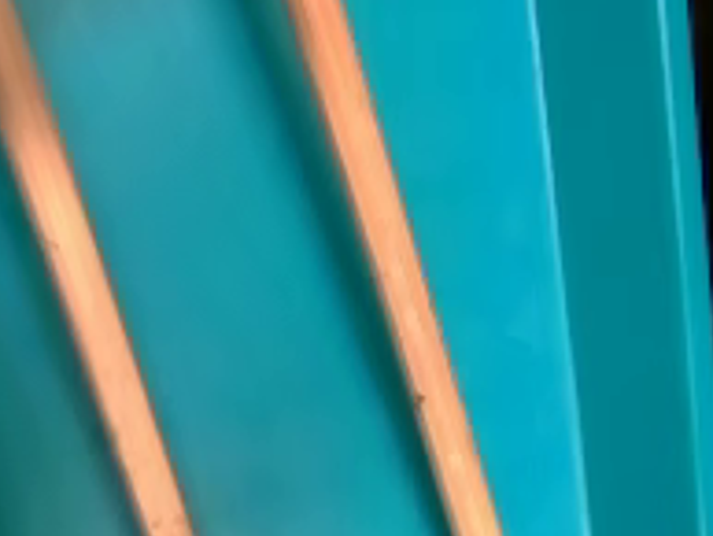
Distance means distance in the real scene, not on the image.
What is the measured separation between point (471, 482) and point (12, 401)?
7.0 cm

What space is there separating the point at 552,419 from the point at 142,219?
7.8 centimetres

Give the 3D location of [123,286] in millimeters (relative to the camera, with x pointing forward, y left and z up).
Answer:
(178, 35, -3)

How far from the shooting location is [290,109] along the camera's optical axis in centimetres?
18.3

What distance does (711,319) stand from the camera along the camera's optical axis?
0.207m

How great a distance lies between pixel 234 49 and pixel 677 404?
0.294 ft

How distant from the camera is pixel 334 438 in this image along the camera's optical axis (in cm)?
19.6

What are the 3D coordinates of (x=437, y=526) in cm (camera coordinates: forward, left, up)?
(20.6, -1.2, -4.3)

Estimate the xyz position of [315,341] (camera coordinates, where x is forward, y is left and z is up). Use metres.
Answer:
(0.191, 0.007, -0.012)

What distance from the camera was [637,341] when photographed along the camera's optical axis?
20.6cm

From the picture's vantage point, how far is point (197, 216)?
0.592ft

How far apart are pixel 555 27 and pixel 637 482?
0.075m

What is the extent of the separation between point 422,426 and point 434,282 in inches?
0.96

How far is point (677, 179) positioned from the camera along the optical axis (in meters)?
0.196

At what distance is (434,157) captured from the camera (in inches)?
7.65

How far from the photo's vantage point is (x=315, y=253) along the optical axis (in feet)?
0.619

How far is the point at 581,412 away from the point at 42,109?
0.357 feet

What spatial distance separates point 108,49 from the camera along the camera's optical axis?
0.171 m
